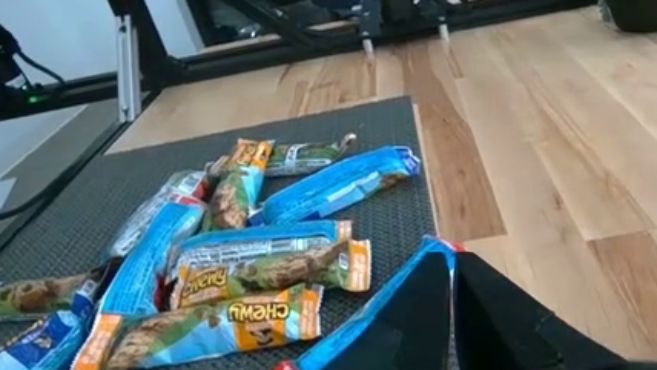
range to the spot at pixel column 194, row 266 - 32 cm
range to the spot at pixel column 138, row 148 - 58 cm
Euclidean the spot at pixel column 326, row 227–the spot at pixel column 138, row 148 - 32 cm
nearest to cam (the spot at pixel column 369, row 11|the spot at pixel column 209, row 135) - the spot at pixel column 209, row 135
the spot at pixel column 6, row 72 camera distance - 73 cm
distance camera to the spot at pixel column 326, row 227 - 33 cm
